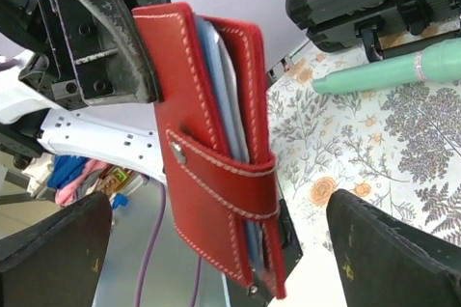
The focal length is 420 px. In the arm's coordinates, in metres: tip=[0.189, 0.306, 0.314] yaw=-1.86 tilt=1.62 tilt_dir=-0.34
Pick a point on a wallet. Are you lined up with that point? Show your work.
Wallet: at (221, 188)
Where the gripper would land, going straight down: (218, 196)
Error right in the image ≈ 0.004 m
Error up in the image ≈ -0.001 m
Image right, in the arm's axes = (cos(yaw), sin(yaw)) = (cos(-1.86), sin(-1.86)) = (-0.285, -0.958)
Image up, in the arm's axes = (-sin(yaw), cos(yaw)) = (0.958, -0.285)
Move = error right × image right + error up × image up = 0.004 × (-0.285, -0.958) + (-0.001) × (0.958, -0.285) = (-0.002, -0.004) m
New position = tip + move = (0.189, 0.306) + (-0.002, -0.004) = (0.187, 0.302) m
Distance to move = √((-0.002)² + (-0.004)²) = 0.004 m
Lined up (within 0.02 m)? 0.004 < 0.02, so yes
